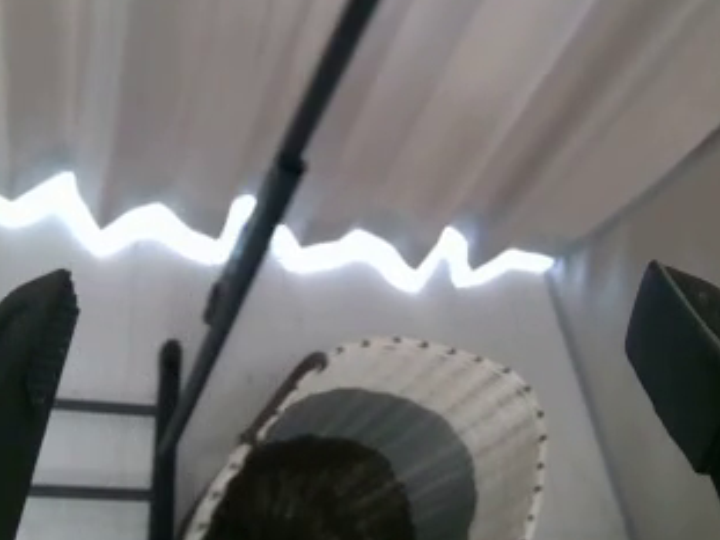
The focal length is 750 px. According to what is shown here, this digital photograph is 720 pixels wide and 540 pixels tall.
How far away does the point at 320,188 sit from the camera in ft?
4.34

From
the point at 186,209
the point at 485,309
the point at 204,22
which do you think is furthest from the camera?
the point at 485,309

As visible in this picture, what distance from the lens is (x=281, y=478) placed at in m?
1.14

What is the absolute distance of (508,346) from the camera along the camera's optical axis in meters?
1.54

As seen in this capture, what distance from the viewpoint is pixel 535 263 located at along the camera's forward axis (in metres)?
1.64

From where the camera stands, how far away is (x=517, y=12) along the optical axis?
1.07 metres

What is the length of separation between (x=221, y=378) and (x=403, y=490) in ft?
1.18

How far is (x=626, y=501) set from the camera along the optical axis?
1.41m

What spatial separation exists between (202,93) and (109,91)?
0.437ft

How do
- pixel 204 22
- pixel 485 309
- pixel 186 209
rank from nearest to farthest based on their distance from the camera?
pixel 204 22 → pixel 186 209 → pixel 485 309

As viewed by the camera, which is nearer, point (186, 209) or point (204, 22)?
point (204, 22)

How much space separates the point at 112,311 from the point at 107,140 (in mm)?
286

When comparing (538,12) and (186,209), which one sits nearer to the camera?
(538,12)

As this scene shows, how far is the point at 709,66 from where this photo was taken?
1.22m

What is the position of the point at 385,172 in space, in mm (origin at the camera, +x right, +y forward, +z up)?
(39, 1321, 168)

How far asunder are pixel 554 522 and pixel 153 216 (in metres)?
0.91

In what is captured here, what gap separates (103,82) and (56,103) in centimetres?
13.3

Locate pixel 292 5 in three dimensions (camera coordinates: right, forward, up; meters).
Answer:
(-0.092, 0.999, 0.349)

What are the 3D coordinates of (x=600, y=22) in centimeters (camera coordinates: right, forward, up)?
(33.8, 110.5, 35.1)

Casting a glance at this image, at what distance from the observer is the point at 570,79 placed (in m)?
1.20

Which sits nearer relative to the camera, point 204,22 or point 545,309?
point 204,22

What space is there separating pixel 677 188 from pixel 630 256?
0.494ft

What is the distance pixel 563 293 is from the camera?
1.63 metres
